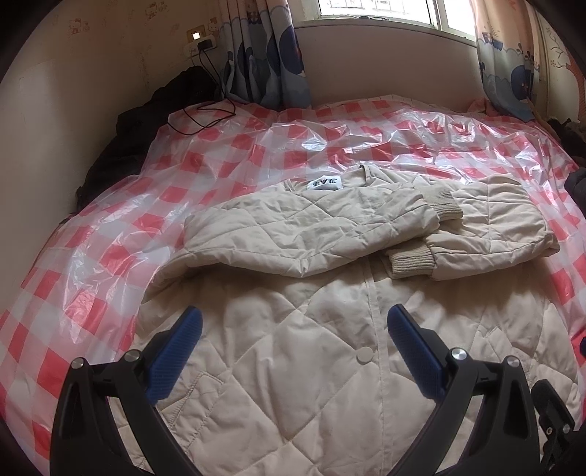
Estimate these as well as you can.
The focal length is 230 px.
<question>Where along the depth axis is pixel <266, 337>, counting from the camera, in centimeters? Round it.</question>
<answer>21 centimeters</answer>
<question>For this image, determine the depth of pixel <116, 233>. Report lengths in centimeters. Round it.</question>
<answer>31 centimeters</answer>
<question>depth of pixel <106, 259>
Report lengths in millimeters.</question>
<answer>267 millimeters</answer>
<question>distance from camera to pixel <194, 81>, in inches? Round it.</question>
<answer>25 inches</answer>
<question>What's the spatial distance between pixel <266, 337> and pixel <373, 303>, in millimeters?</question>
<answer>113 millimeters</answer>
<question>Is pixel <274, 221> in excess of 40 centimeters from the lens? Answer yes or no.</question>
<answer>no</answer>
